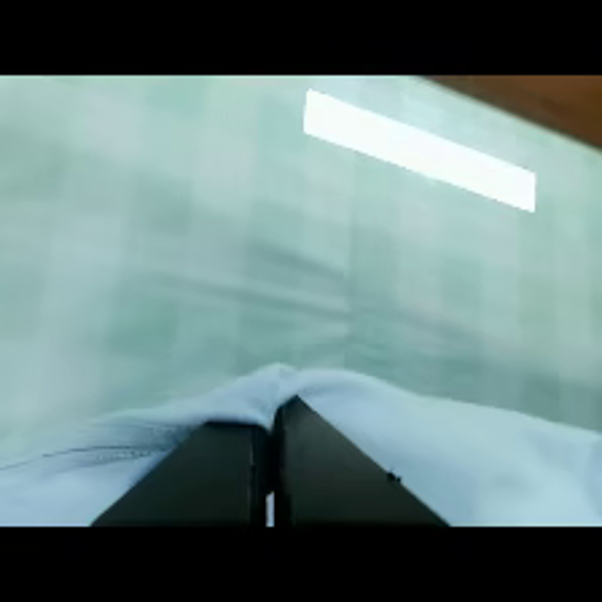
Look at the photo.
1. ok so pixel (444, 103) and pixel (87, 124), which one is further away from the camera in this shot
pixel (444, 103)
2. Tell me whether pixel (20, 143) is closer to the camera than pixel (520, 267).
Yes.
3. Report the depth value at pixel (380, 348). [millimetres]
444
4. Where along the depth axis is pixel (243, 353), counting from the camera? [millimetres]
398
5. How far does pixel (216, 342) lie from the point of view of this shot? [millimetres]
392
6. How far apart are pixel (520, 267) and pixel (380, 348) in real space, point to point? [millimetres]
160
